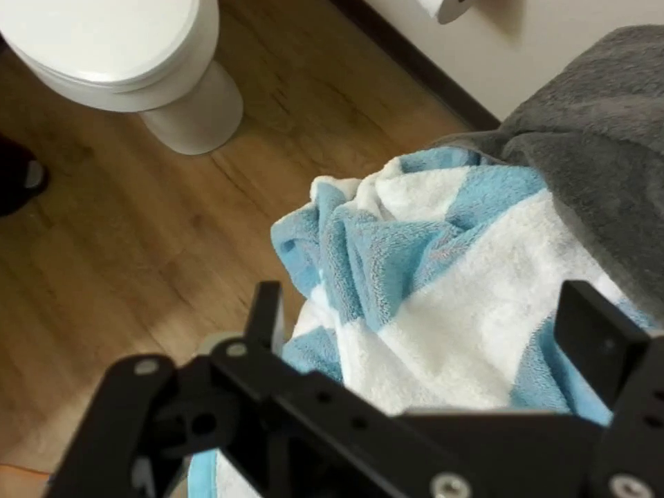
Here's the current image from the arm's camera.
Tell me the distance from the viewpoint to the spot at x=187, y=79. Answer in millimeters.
859 mm.
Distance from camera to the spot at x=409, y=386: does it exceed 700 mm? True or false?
False.
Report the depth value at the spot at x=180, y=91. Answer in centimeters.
86.5 cm.
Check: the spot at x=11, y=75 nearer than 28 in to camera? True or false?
False.
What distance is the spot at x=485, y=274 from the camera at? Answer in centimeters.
34.8 cm.
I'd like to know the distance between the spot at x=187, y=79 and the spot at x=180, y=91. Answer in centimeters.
2.4 cm.
